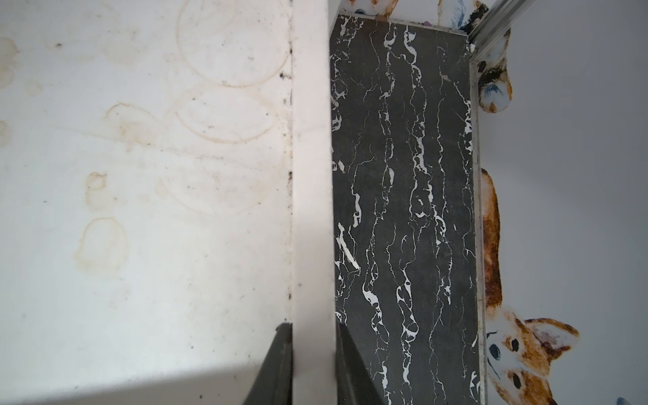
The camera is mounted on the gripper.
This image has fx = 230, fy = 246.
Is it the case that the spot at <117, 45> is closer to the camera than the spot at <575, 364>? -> Yes.
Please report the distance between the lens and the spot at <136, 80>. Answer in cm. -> About 10.8cm.
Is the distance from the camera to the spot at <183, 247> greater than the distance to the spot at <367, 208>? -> No.
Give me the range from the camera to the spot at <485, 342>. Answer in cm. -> About 38.4cm.
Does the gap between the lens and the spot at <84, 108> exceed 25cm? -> No.
